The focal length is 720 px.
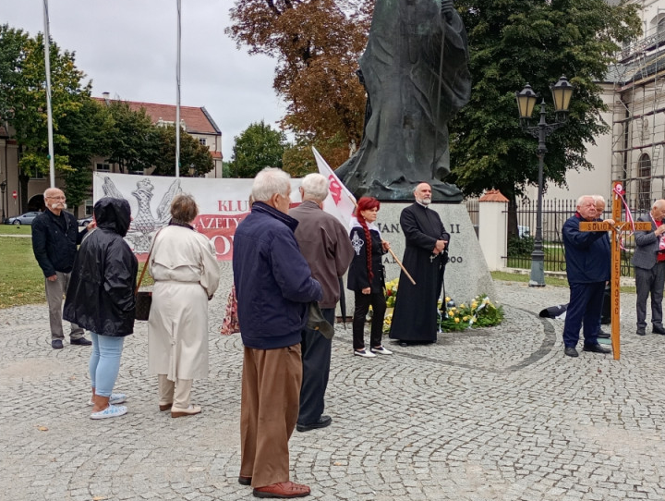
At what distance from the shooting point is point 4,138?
65.9 meters

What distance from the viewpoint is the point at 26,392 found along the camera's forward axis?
648cm

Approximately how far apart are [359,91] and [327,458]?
23.5m

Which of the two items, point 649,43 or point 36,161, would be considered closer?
point 649,43

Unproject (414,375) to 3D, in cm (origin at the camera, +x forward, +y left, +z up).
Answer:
(679, -78, -119)

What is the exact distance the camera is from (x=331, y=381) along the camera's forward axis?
661cm

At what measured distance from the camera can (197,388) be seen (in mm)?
6471

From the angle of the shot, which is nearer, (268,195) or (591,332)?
(268,195)

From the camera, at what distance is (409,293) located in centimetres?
829

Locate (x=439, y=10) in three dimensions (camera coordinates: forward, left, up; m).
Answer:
(9.74, -1.45, 3.24)

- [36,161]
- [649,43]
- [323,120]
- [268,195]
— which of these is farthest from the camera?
[36,161]

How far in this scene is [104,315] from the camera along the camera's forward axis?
5408mm

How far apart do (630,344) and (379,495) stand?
5777 millimetres

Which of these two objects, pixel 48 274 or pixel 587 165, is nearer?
pixel 48 274

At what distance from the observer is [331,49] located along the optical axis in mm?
27795

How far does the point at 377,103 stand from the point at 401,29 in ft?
3.45

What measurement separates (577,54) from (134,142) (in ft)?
159

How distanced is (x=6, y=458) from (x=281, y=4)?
28.3 metres

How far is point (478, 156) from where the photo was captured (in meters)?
24.3

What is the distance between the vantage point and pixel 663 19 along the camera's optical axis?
42262 mm

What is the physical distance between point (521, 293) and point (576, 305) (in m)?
6.76

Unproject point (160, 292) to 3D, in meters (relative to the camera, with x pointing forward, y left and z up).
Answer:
(5.54, 1.30, -0.32)

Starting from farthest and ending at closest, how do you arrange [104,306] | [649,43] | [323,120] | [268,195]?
[649,43]
[323,120]
[104,306]
[268,195]
